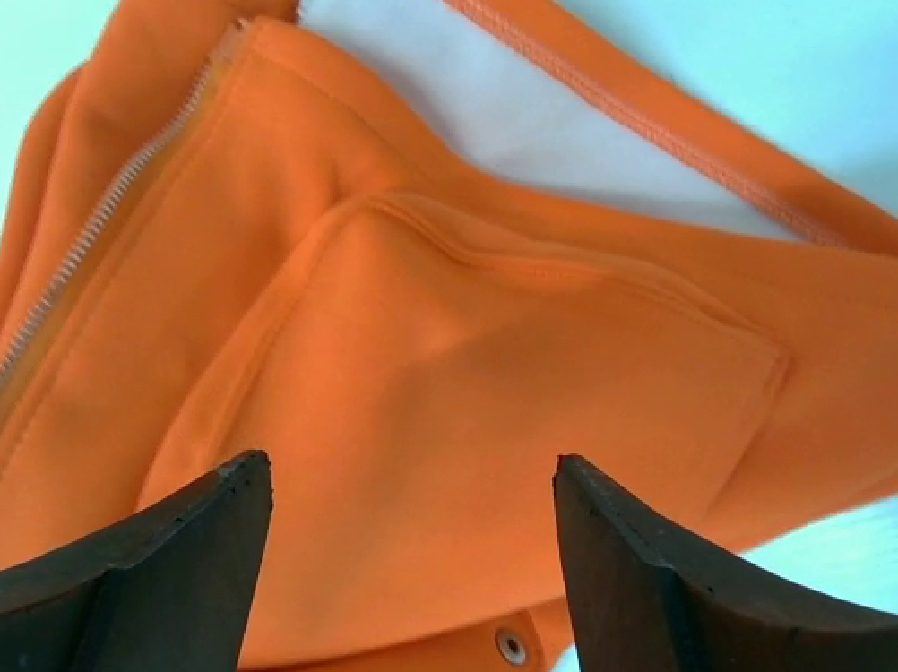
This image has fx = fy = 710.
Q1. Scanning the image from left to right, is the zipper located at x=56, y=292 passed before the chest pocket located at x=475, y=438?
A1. yes

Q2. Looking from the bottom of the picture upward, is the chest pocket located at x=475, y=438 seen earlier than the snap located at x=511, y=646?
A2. no

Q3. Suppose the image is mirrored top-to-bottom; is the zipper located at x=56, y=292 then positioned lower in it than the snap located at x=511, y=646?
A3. yes

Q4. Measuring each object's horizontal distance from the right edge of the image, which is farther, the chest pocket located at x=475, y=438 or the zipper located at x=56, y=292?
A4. the zipper

